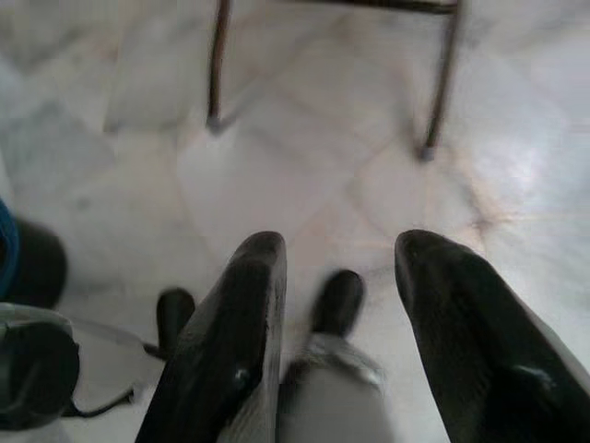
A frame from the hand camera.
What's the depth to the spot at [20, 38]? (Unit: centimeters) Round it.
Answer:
Close to 86 centimeters.
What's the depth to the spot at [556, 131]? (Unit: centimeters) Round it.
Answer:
Close to 69 centimeters.
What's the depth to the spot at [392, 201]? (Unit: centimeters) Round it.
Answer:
Close to 69 centimeters.
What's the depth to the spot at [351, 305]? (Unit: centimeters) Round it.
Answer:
Close to 62 centimeters.
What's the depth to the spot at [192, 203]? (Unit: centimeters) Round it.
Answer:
Close to 73 centimeters.
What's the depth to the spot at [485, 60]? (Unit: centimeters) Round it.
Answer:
Close to 74 centimeters.
